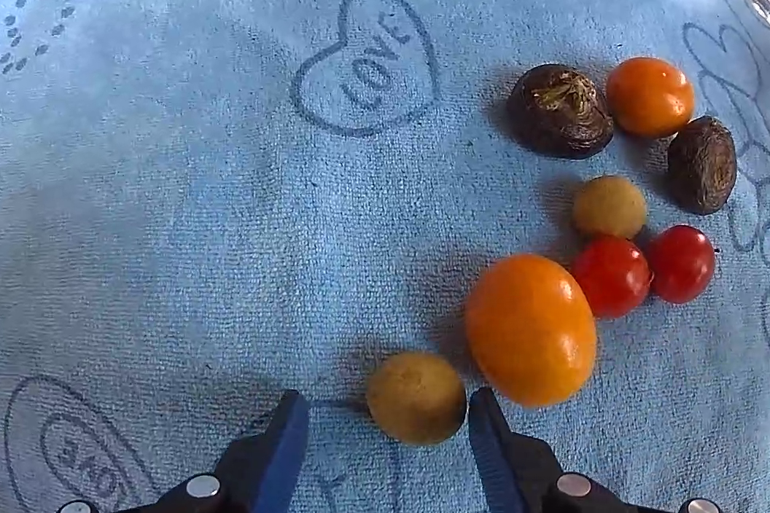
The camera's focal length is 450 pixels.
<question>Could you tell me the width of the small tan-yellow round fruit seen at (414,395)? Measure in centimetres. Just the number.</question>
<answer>2.7</answer>
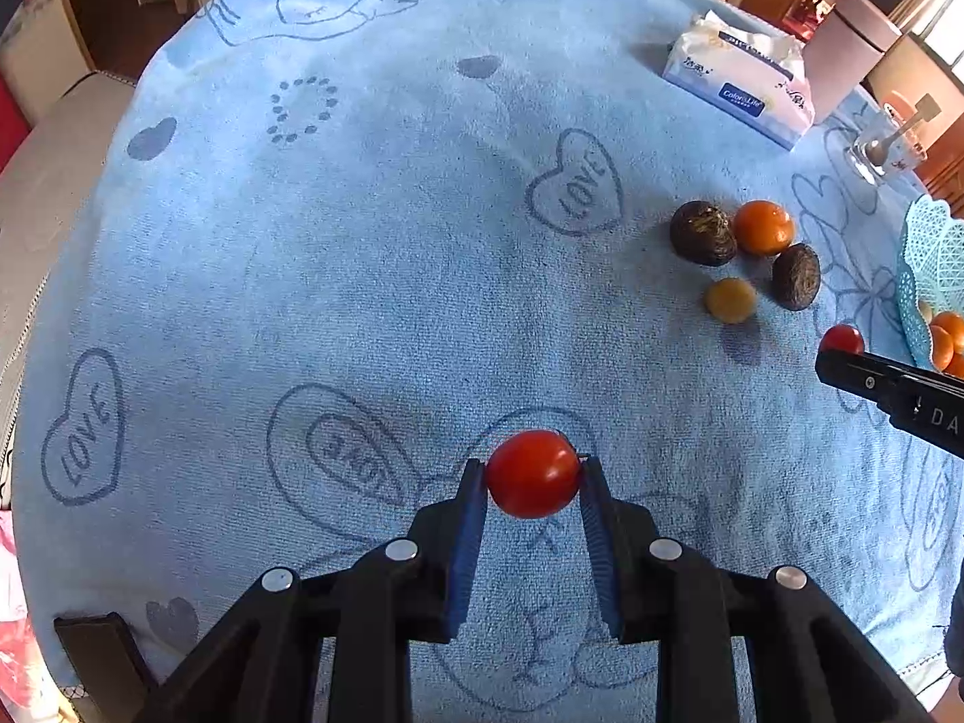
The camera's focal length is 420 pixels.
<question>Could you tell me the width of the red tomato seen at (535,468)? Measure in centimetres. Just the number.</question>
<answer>2.7</answer>
